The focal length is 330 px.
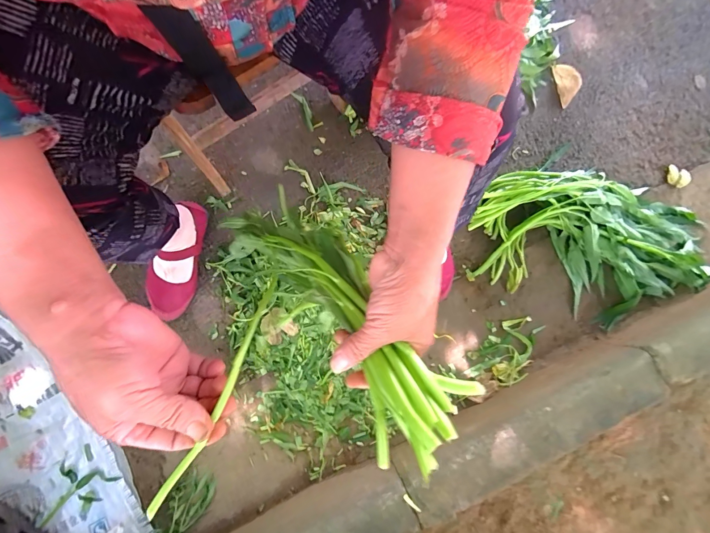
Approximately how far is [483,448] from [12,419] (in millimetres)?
842

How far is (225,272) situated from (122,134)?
382mm

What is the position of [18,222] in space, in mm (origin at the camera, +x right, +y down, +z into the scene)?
(-214, -28, 210)

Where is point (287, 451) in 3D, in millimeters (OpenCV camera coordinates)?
(-134, 365, 654)

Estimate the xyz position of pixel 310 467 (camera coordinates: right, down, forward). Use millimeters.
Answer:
(-87, 394, 651)

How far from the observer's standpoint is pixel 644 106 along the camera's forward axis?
31.96 inches

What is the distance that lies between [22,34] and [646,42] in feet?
3.927

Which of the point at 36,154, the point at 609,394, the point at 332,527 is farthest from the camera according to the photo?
the point at 609,394

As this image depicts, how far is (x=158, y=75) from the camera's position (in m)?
0.343

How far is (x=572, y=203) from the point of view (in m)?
0.711

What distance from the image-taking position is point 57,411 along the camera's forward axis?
62.6 cm

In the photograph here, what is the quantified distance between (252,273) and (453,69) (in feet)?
1.826

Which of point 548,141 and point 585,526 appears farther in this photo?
point 548,141

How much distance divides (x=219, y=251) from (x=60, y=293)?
48.7cm

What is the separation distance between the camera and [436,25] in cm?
22.5

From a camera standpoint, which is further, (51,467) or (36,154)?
(51,467)

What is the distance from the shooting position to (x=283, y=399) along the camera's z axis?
25.84 inches

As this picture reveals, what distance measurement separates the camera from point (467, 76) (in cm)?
22.6

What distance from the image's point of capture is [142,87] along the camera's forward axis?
1.099 ft

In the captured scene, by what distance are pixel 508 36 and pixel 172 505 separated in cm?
83.6

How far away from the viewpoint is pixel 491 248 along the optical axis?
0.726 metres

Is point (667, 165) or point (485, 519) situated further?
point (667, 165)

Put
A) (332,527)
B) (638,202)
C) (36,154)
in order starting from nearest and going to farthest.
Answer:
(36,154) → (332,527) → (638,202)
